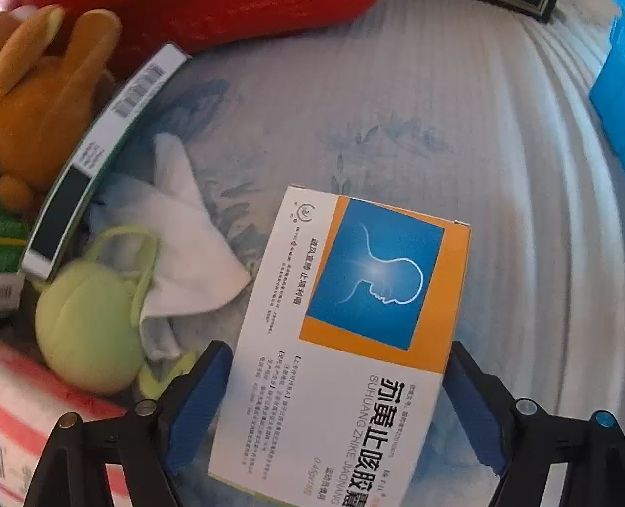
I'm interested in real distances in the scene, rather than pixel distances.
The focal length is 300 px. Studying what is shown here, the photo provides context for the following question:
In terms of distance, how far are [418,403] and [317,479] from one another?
44 mm

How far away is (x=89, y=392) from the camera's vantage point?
4.19 inches

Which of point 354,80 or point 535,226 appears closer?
point 535,226

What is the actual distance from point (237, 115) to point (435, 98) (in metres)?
0.113

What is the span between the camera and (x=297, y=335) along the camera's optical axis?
0.103 m

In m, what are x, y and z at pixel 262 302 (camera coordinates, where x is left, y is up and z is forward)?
(0.018, -0.018, 0.109)

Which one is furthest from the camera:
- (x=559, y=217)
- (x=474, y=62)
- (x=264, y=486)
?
(x=474, y=62)

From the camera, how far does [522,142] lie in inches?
5.23

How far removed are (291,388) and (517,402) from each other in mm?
72

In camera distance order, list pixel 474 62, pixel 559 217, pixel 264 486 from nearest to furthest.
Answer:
pixel 264 486, pixel 559 217, pixel 474 62

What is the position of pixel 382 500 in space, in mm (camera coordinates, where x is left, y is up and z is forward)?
(-22, -86, 79)

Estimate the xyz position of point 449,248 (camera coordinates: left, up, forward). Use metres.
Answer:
(-0.050, 0.002, 0.104)

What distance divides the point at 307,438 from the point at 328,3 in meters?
0.229

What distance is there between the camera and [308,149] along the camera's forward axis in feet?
0.483

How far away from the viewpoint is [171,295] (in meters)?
0.130

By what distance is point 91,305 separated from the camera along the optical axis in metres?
0.101

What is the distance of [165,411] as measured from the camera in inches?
2.69

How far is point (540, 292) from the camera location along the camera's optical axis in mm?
111

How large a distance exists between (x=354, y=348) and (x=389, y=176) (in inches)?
3.20

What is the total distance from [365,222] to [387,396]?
6.3 centimetres

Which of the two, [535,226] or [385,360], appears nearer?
[385,360]

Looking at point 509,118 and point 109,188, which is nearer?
point 509,118

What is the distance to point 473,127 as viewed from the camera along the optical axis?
0.139 meters
